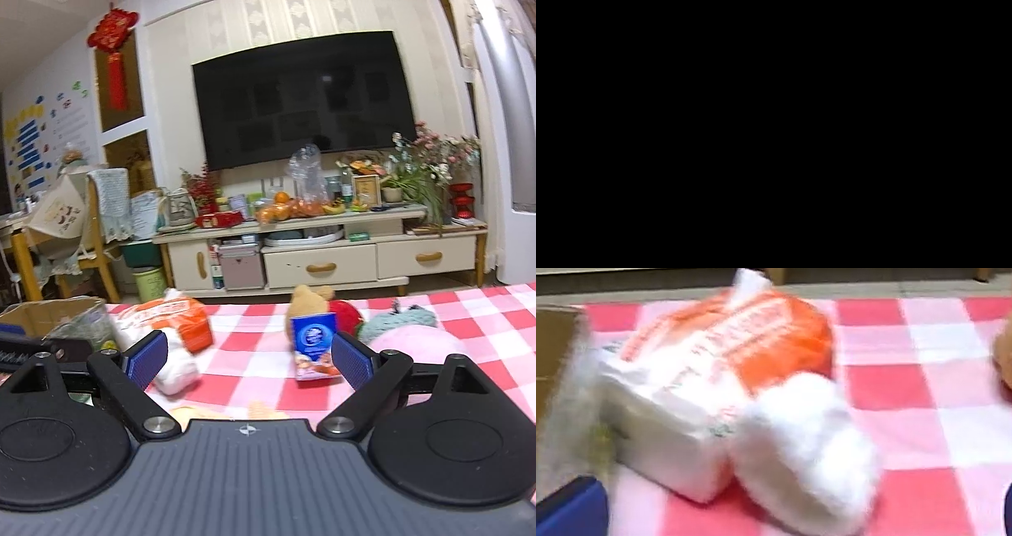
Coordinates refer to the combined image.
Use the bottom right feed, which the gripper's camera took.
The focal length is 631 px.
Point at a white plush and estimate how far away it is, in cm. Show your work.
Pixel: (813, 462)
Endpoints: (752, 500), (864, 432)
Apparent size = sqrt((864 - 752)^2 + (500 - 432)^2) = 131 px
Physical size ≈ 6.2 cm
Depth = focal length * physical size / apparent size = 631 * 6.2 / 131 = 29.9 cm
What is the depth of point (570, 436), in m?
0.234
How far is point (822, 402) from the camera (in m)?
0.284
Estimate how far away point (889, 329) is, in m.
0.461
